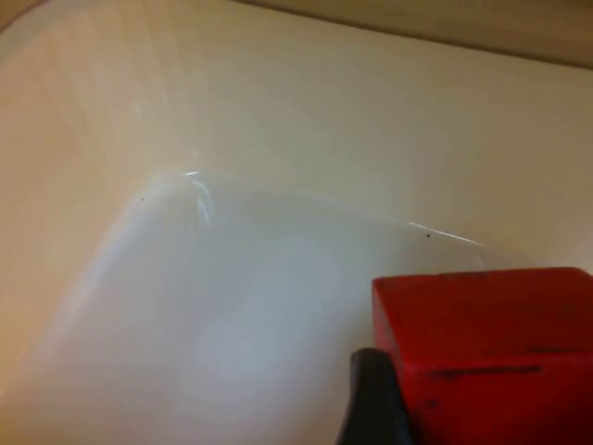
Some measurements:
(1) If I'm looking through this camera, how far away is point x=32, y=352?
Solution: 28.9 centimeters
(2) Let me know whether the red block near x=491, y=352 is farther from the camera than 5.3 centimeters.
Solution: yes
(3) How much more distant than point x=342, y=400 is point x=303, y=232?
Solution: 5.1 centimeters
